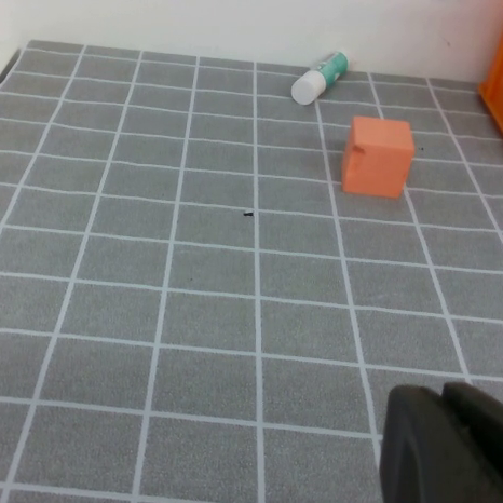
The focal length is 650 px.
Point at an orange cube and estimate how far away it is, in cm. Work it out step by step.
Pixel: (381, 150)
Edges: (374, 194), (383, 119)
Size in pixels = sqrt((383 - 374)^2 + (194 - 119)^2) = 76 px
Real size ≈ 4.9 cm
Depth = focal length * real size / size in pixels = 650 * 4.9 / 76 = 41.9 cm
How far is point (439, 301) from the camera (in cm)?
35.9
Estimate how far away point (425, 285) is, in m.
0.369
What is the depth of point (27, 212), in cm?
40.4
